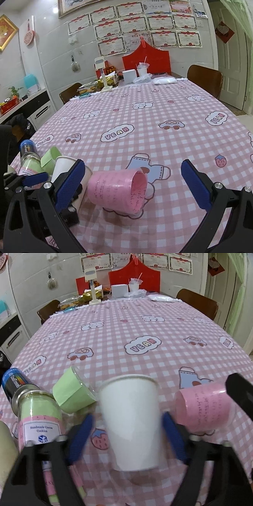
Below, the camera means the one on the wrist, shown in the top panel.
> Range to the pink cup @ x=117, y=192?
0.127 m
> Could you tell me how far apart the checked tablecloth @ x=153, y=120 and the pink cup @ x=117, y=192 really are?
0.252 m
> Tell me which of the checked tablecloth @ x=153, y=120 and the clutter @ x=133, y=75 sits nearer to the lens.
The checked tablecloth
> Which object, pixel x=206, y=82 or pixel x=34, y=93, has more distance to the camera?
Pixel x=34, y=93
> Say how far pixel x=162, y=69 is from the clutter @ x=133, y=75.
0.337 m
> Which has the lower depth value, pixel x=176, y=173 or pixel x=154, y=155?
Pixel x=176, y=173
